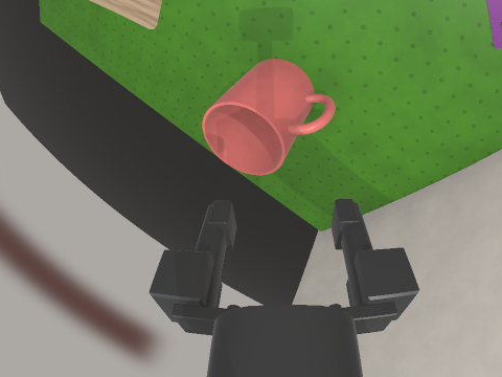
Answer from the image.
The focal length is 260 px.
Estimate how far the spot at pixel 178,29 lies from the mug at 275,103 in the physical scene. Answer in centimetres.
=> 19.6
What's the distance from my viewpoint to the mug at 275,103? Answer in centimetres.
=> 22.6
Let me know the depth of the spot at pixel 419,157. Answer in centimetres.
=> 27.7
Report the point-to-point distance between the spot at pixel 419,157 and the spot at pixel 415,160. Answer in centimetres.
=> 0.7
In this picture, how far from the camera is the spot at pixel 331,296? Answer in centimetres.
=> 35.3
Quick one: depth of the spot at pixel 78,94? Answer in centimetres.
=> 185.3
